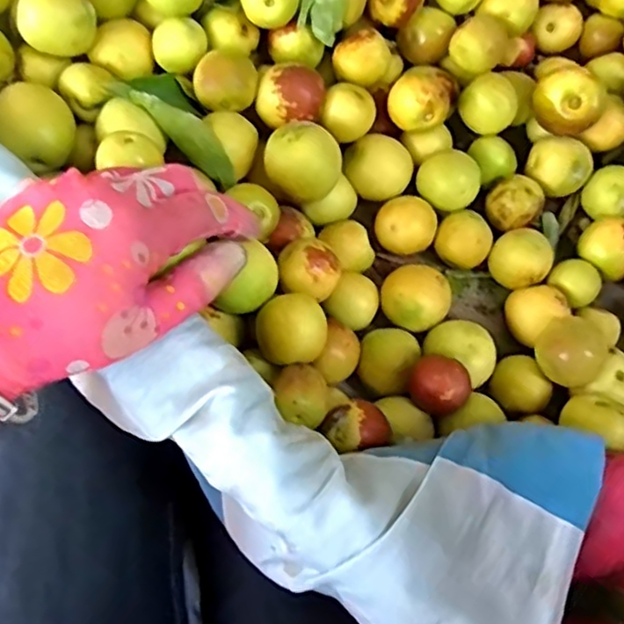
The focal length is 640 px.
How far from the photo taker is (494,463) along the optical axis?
274 mm

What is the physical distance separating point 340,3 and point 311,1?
17mm

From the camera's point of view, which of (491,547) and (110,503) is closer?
(491,547)

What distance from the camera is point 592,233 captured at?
379 mm

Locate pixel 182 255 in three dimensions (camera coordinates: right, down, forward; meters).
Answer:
(-0.057, -0.025, 0.282)

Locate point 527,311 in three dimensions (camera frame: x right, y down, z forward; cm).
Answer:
(12.2, 0.0, 36.1)

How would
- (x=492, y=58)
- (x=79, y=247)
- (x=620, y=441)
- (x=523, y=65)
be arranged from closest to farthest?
(x=79, y=247) < (x=620, y=441) < (x=492, y=58) < (x=523, y=65)

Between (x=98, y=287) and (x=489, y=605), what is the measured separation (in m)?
0.199

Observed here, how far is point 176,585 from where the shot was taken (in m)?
0.420

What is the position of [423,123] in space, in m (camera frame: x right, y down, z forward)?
(0.064, -0.108, 0.366)

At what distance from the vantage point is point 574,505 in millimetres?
275

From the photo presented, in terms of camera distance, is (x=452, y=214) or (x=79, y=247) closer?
(x=79, y=247)

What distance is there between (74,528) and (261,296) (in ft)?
0.590

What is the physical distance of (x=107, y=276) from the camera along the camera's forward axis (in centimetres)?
24.3

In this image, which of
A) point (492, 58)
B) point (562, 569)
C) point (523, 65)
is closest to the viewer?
point (562, 569)

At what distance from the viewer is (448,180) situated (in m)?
0.366

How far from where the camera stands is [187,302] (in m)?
0.272

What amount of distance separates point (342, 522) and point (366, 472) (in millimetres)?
28

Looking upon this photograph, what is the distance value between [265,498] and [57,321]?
0.104 meters

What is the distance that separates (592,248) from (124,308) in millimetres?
274

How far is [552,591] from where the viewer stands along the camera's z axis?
0.263 meters

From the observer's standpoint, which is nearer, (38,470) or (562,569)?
(562,569)

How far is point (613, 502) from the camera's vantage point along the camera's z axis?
0.282 metres
